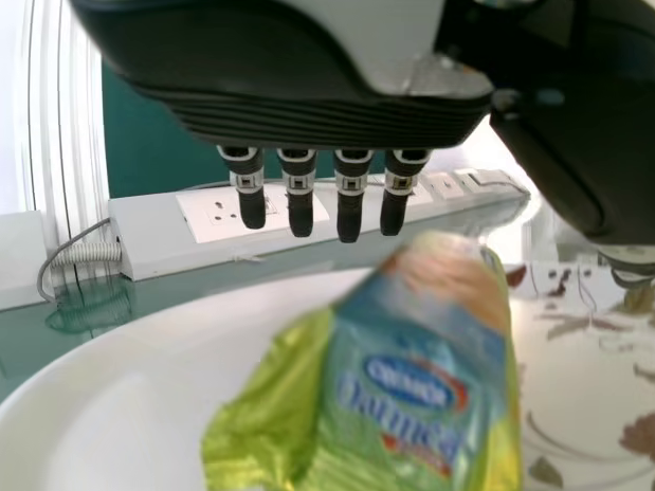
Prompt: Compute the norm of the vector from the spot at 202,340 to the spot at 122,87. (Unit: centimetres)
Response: 41.0 centimetres

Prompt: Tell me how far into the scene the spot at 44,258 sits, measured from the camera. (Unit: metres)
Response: 0.355 metres

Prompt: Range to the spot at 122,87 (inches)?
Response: 18.3 inches

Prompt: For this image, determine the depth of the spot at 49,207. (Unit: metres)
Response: 0.414 metres

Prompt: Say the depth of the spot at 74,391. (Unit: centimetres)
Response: 13.8 centimetres

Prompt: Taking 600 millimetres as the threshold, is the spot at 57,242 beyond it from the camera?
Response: no

